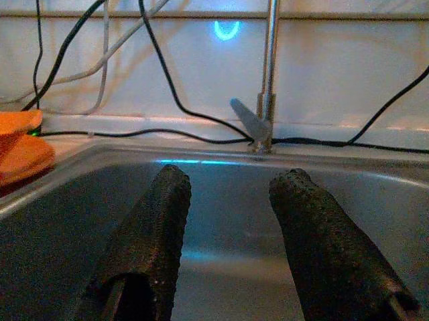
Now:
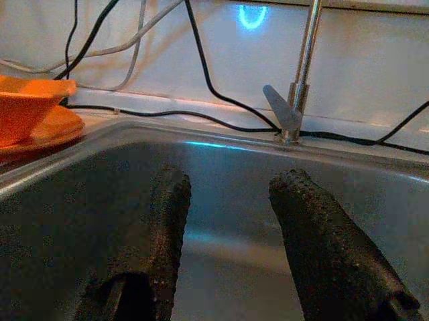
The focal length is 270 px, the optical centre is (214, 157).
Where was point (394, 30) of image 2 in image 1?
[351, 35]
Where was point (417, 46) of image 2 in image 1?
[373, 49]
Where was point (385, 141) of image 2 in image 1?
[355, 141]
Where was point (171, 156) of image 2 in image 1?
[146, 176]
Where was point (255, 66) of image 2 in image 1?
[222, 79]
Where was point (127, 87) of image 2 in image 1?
[100, 110]
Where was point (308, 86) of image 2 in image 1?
[274, 95]
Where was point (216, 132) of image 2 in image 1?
[192, 147]
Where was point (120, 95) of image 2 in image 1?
[94, 118]
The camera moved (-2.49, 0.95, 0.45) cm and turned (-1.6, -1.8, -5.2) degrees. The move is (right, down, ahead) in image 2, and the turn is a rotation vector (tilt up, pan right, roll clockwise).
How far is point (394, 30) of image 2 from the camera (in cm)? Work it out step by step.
Same point in image 1: (351, 35)
Lens distortion: small
Corrected for the turn = (351, 35) rotated by (1.6, 1.8, 5.2) degrees = (375, 37)
Disparity in x = 375 - 394 = -19 px
Pixels from centre = 375 - 214 = 161 px
Depth = (focal length * move right - pixels from centre * move ahead) / disparity = (270 * (-2.49) - 161 * 0.45) / (-19) = (-672.3 - 72.45) / (-19) = -744.75 / (-19) = 39.2 cm
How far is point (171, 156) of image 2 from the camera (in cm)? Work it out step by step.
Same point in image 1: (146, 176)
Lens distortion: small
Corrected for the turn = (146, 176) rotated by (1.6, 1.8, 5.2) degrees = (154, 163)
Disparity in x = 154 - 171 = -17 px
Pixels from centre = 154 - 214 = -60 px
Depth = (focal length * move right - pixels from centre * move ahead) / disparity = (270 * (-2.49) - (-60) * 0.45) / (-17) = (-672.3 - (-27)) / (-17) = -645.3 / (-17) = 38.0 cm
